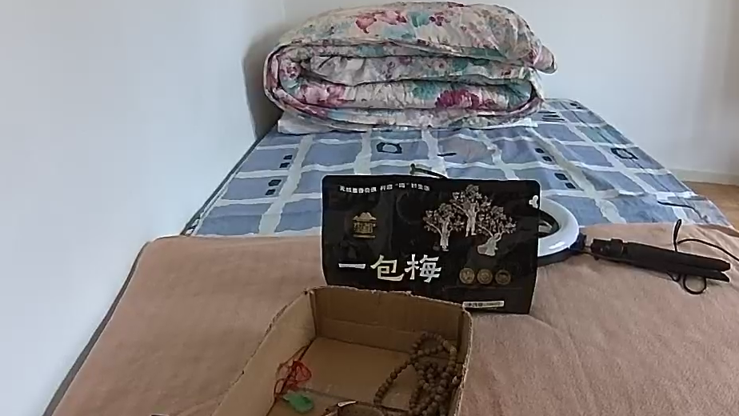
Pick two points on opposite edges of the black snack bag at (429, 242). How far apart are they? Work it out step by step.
Physical size: about 23.4 cm
Endpoints: (322, 238), (536, 247)
Size in pixels = sqrt((536 - 322)^2 + (247 - 238)^2) = 214 px
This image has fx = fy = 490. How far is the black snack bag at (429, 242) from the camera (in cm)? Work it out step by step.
Distance from the camera = focal length * physical size / size in pixels = 490 * 23.4 / 214 = 53.6 cm
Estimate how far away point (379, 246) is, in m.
0.537
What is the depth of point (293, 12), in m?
1.506
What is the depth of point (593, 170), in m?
0.998
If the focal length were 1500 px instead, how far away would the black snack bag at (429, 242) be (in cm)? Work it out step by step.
Distance from the camera = focal length * physical size / size in pixels = 1500 * 23.4 / 214 = 164.0 cm
